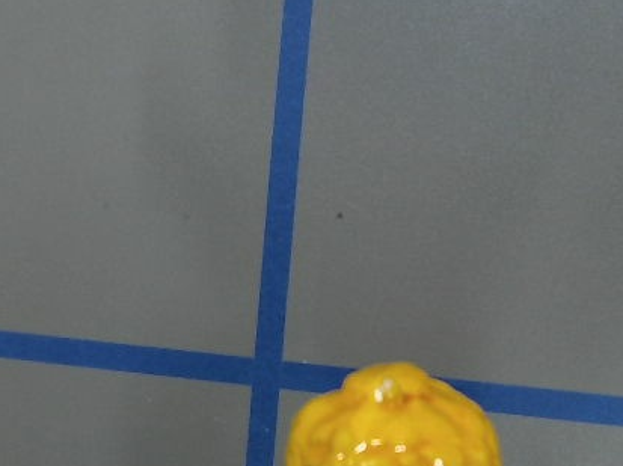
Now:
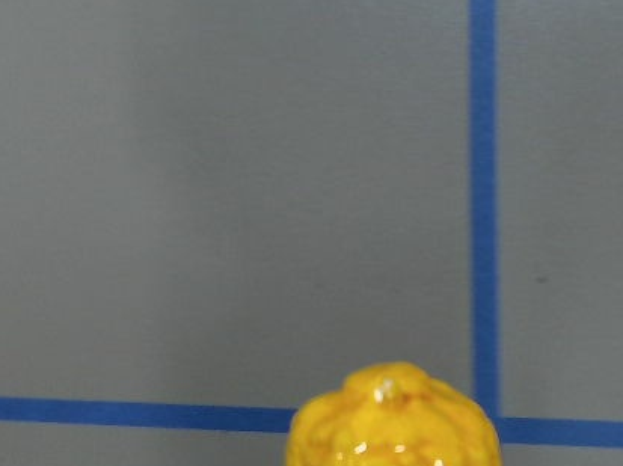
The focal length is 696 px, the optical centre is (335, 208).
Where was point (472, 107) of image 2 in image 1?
[286, 22]
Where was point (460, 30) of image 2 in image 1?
out of view
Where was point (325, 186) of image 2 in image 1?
[123, 98]
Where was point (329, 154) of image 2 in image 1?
[130, 63]
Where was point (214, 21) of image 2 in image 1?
out of view
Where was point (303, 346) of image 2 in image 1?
[89, 272]
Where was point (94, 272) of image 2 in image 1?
out of view
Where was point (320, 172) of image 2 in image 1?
[119, 83]
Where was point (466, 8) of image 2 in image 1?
out of view
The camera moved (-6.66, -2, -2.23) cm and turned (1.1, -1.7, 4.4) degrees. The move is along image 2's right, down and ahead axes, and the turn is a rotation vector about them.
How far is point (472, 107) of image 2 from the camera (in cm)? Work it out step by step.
Same point in image 1: (286, 22)
Lens distortion: small
Corrected for the turn = (286, 22) rotated by (-1.1, 1.7, -4.4) degrees = (293, 40)
Parallax in x = 293 − 472 = -179 px
Pixels from centre = 293 − 335 = -42 px
Depth = (focal length × move right − pixels from centre × move ahead) ÷ parallax = (696 × (-6.66) − (-42) × (-2.23)) ÷ (-179) = (-4635.36 − 93.66) ÷ (-179) = -4729.02 ÷ (-179) = 26.4 cm
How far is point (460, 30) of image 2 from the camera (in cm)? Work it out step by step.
Same point in image 1: out of view, so can't triangulate
Depth ≈ 26.4 cm
